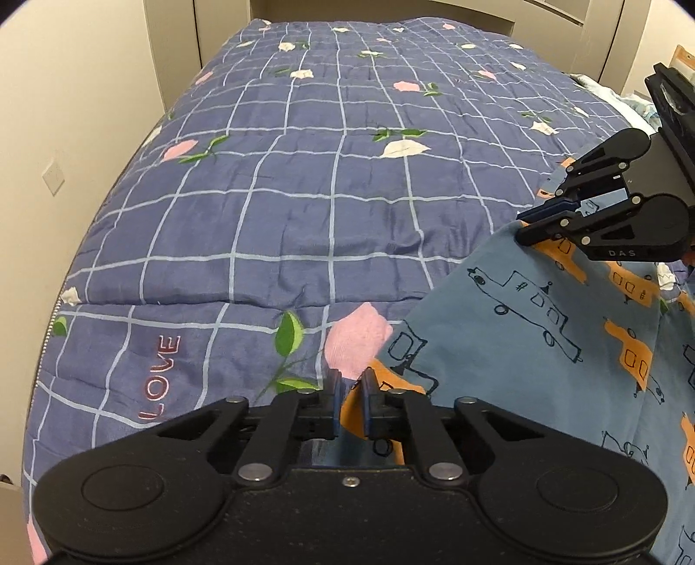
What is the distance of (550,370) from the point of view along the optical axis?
0.17 metres

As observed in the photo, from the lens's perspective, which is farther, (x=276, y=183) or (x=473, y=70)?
(x=473, y=70)

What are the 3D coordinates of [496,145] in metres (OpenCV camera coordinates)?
(0.176, -0.190, 0.335)

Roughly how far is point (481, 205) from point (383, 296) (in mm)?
136

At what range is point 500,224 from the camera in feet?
0.82

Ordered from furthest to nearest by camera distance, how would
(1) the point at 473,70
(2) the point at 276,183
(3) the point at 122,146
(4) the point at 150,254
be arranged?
(3) the point at 122,146 → (1) the point at 473,70 → (2) the point at 276,183 → (4) the point at 150,254

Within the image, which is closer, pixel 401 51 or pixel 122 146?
pixel 401 51

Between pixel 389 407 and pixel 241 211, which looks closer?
pixel 389 407

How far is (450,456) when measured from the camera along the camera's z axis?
65 mm

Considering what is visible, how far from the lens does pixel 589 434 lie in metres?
0.14

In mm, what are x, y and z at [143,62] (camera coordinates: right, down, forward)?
(-1018, -1171, 1013)

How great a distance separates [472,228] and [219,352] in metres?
0.21

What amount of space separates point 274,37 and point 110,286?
0.80 m

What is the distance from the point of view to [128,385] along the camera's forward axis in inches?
6.26

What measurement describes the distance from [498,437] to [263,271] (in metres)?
0.17

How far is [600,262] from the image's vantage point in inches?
9.33

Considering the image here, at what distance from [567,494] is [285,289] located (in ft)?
0.60

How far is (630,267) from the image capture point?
237 millimetres

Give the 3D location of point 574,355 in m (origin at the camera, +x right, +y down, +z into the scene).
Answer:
(0.148, 0.036, 0.177)

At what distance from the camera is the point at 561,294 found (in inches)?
8.33

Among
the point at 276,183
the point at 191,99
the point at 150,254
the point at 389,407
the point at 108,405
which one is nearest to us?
the point at 389,407

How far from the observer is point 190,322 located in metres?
0.18

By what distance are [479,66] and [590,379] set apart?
2.380 feet
